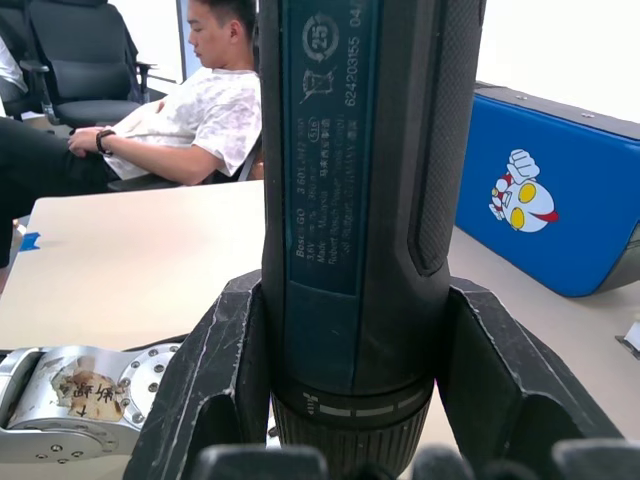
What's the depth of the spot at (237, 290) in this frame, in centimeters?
About 7.8 cm.
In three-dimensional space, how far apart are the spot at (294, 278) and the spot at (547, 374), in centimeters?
Close to 4.2 cm.
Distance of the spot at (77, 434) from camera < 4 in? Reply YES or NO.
NO
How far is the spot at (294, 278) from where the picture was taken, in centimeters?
Roughly 6.8 cm from the viewpoint.
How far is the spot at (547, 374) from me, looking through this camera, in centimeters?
5.8 cm.
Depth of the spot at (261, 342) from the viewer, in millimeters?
Looks like 73 mm.
